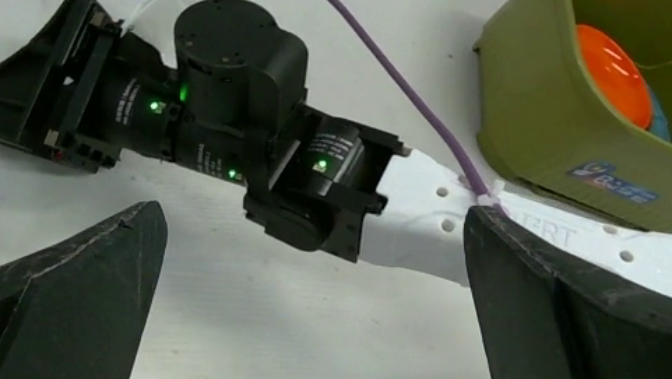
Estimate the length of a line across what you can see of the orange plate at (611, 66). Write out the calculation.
Real size ≈ 14.7 cm
Edge pixels: (582, 24), (649, 125)
Size in pixels = √((649 - 582)² + (125 - 24)²) = 121 px
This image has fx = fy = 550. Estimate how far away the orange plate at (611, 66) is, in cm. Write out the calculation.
Distance from the camera = focal length · real size / size in pixels = 550 · 14.7 / 121 = 66.8 cm
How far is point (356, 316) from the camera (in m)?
0.47
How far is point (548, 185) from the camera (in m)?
0.61
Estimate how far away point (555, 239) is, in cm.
29.7
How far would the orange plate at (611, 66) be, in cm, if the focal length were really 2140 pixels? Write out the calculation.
Distance from the camera = focal length · real size / size in pixels = 2140 · 14.7 / 121 = 260.0 cm
